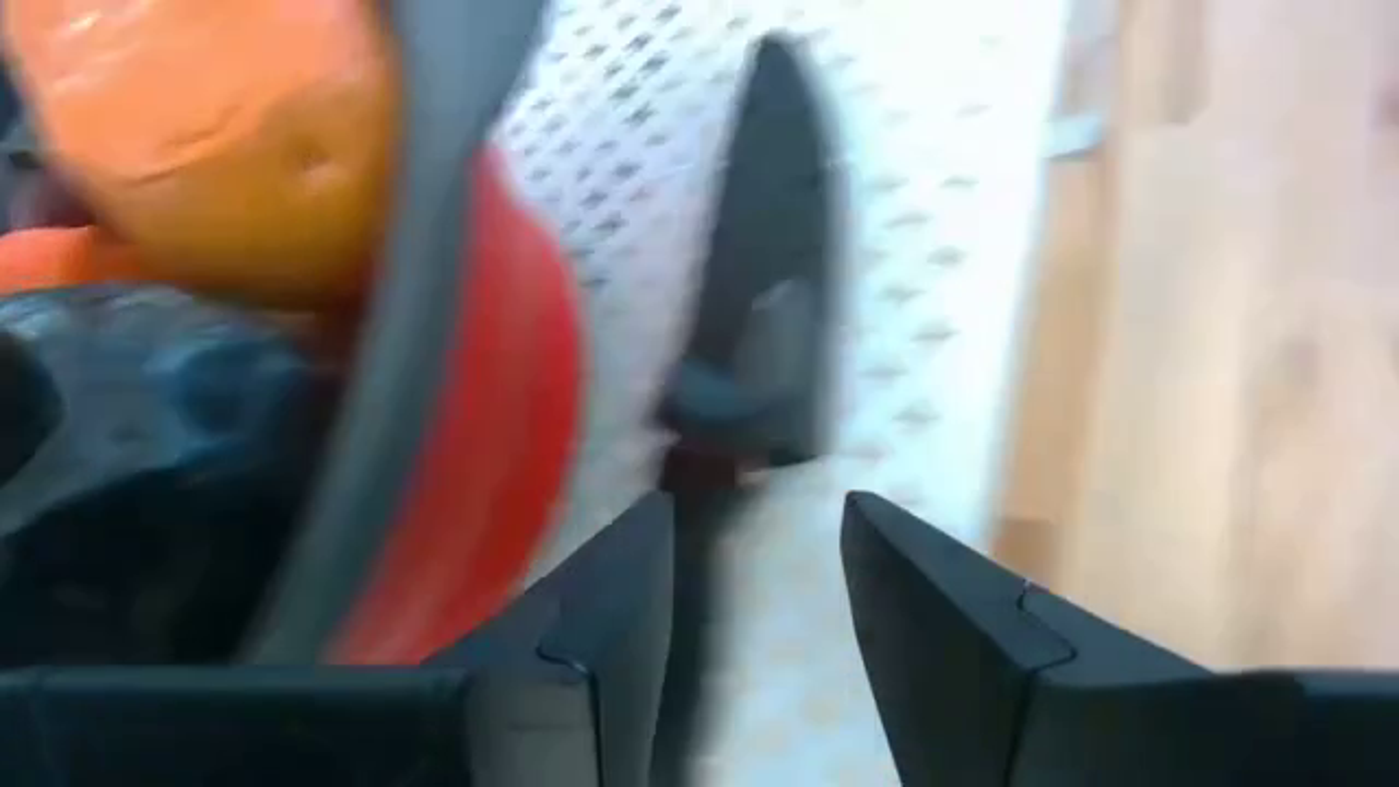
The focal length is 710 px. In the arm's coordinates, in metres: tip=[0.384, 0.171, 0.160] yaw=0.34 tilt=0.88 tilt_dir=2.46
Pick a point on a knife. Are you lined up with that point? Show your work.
Knife: pixel (753, 261)
Going straight down, the gripper lands at: (996, 602)
Offset right in the image: about -0.006 m
Offset up in the image: about 0.054 m
Image right, in the arm's axes = (cos(yaw), sin(yaw)) = (cos(0.34), sin(0.34)) = (0.943, 0.333)
Image up, in the arm's axes = (-sin(yaw), cos(yaw)) = (-0.333, 0.943)
Move = offset right * image right + offset up * image up = -0.006 * (0.943, 0.333) + 0.054 * (-0.333, 0.943) = (-0.024, 0.049) m
New position = tip + move = (0.384, 0.171) + (-0.024, 0.049) = (0.360, 0.220) m
Distance to move = sqrt((-0.024)^2 + 0.049^2) = 0.055 m
Lined up (within 0.02 m)? 0.055 >= 0.02, so no
